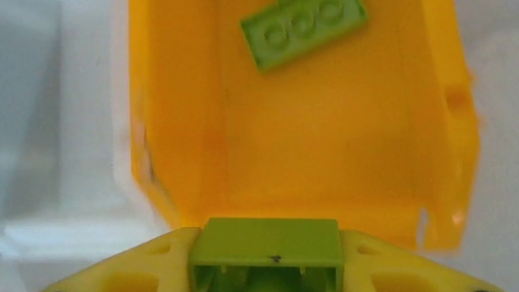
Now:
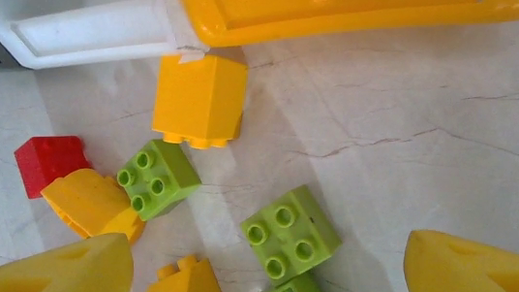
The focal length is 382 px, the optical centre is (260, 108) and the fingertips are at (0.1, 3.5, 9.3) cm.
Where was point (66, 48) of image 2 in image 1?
[54, 247]
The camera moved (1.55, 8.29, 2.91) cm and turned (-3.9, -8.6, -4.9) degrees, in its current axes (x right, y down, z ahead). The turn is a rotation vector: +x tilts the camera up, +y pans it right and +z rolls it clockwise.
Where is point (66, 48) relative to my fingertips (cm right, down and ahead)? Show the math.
In image 1: (54, 247)
Lens distortion: small
Without the rotation = (54, 247) rotated by (3.9, 8.6, 4.9) degrees = (117, 196)
Shift in y = 196 − 48 = 148 px
Pixels from centre = 196 − 108 = 88 px
Depth = (focal length × move down − pixels from centre × move ahead) ÷ shift = (382 × 8.29 − 88 × 2.91) ÷ 148 = (3166.78 − 256.08) ÷ 148 = 2910.7 ÷ 148 = 19.7 cm
Right of the camera = (x − centre x) × depth ÷ focal length = (66 − 260) × 19.7 ÷ 382 = -10.0 cm
Down from the camera = (y − centre y) × depth ÷ focal length = (48 − 108) × 19.7 ÷ 382 = -3.1 cm
Offset = (right, down, depth) − fingertips = (-10.0, -3.1, 19.7) − (0.1, 3.5, 9.3) = (-10.1, -6.6, 10.4) cm
Would the fingertips close on that exact spot? no
